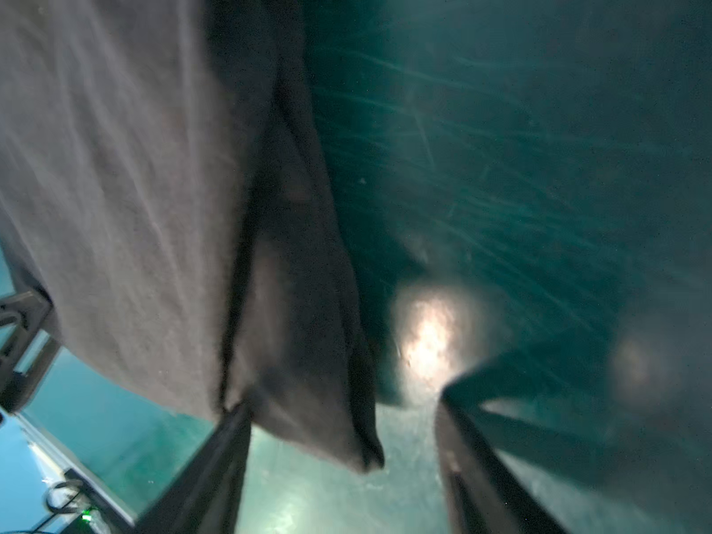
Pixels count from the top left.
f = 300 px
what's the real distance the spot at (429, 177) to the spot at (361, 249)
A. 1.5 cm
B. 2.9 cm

B. 2.9 cm

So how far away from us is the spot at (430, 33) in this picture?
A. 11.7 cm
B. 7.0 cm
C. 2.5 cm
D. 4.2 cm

B. 7.0 cm

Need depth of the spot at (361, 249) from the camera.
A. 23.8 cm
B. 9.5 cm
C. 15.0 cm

B. 9.5 cm

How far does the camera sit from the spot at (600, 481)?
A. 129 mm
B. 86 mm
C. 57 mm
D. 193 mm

B. 86 mm

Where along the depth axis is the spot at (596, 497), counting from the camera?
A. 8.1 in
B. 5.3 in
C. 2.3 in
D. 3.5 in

D. 3.5 in

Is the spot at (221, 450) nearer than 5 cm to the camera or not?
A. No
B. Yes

A. No

